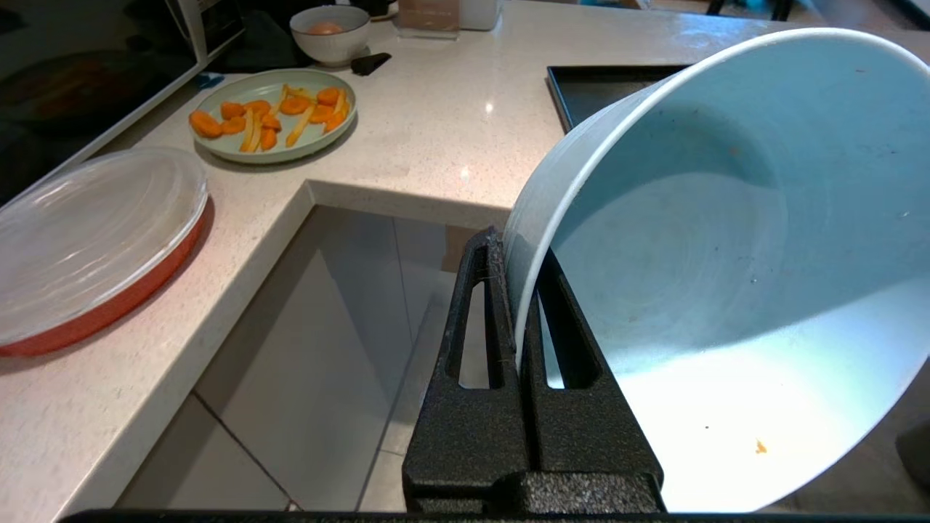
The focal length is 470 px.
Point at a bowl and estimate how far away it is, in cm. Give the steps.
Position in the image: (337, 48)
Edge pixels: (292, 35), (368, 35)
Apparent size = 368 - 292 = 76 px
True size ≈ 10.3 cm
Distance from the camera = focal length × true size / apparent size = 470 × 10.3 / 76 = 63.7 cm
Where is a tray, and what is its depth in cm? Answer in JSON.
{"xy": [585, 86], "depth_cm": 65.7}
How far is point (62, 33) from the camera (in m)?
0.45
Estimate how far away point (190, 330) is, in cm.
38.2
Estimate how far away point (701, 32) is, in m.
0.81
